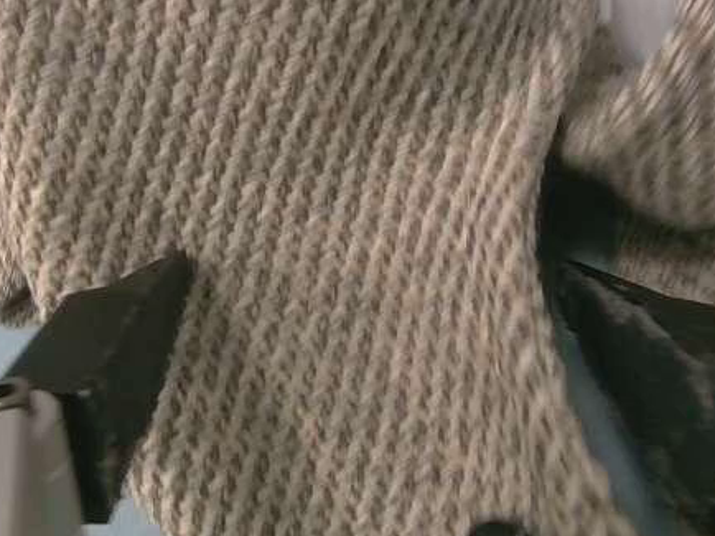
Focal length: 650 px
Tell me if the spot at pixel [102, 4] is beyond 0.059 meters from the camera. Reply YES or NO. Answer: YES
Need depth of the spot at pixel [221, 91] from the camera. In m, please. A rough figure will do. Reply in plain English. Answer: Its depth is about 0.14 meters.
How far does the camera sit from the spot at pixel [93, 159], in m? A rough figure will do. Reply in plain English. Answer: Depth: 0.13 meters.
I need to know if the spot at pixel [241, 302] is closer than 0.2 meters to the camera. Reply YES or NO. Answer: YES
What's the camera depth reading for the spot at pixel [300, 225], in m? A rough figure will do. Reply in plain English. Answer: Somewhere near 0.14 meters.
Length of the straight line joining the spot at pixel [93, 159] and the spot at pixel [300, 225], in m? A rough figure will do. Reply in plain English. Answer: Estimated: 0.05 meters.
